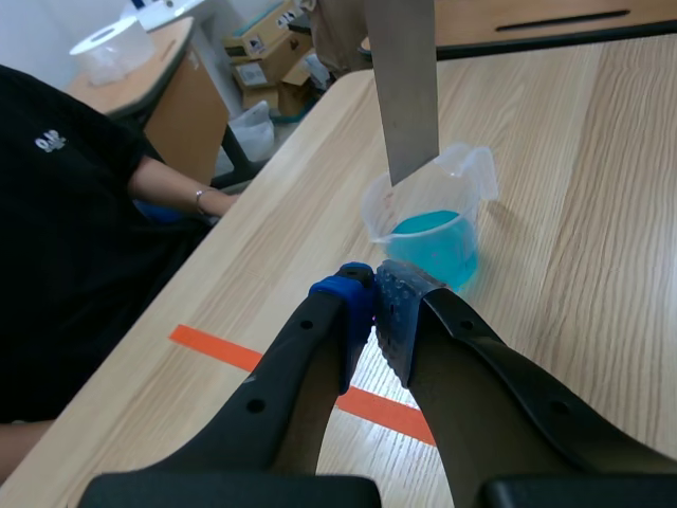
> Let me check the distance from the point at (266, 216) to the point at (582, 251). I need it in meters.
0.35 meters
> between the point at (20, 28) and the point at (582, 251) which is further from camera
the point at (20, 28)
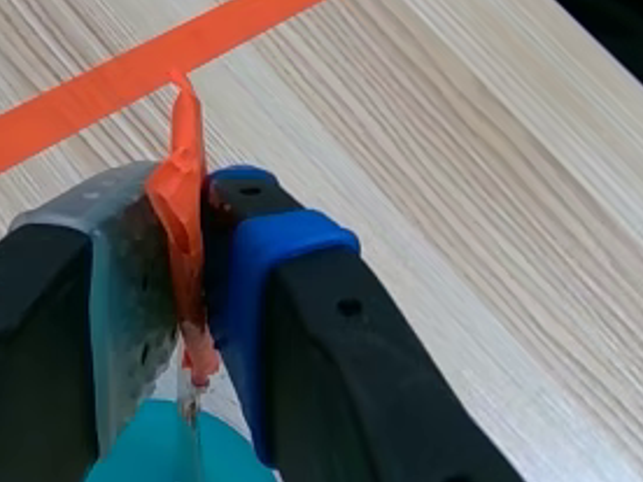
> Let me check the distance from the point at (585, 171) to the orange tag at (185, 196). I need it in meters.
0.30 meters
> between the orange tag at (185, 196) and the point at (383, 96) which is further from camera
the point at (383, 96)
